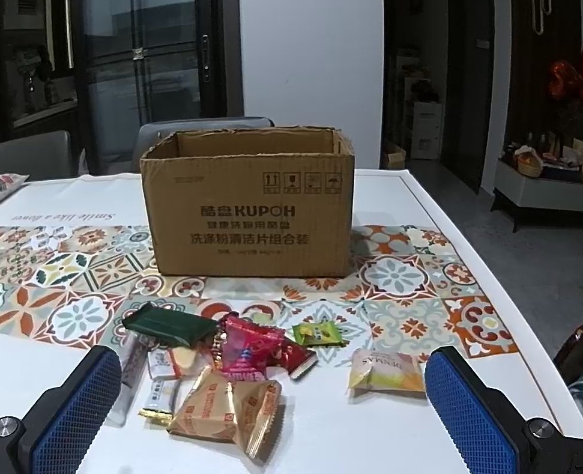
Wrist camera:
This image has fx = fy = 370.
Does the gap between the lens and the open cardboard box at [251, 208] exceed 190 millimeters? yes
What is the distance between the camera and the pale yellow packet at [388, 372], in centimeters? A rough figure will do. Roughly 28 centimeters from the viewpoint.
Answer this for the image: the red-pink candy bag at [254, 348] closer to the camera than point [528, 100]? yes
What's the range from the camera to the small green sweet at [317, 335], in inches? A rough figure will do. I'd estimate 13 inches.
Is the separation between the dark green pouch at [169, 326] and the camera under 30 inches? yes
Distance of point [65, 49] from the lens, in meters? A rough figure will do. Point [65, 49] sits about 3.04 meters away.
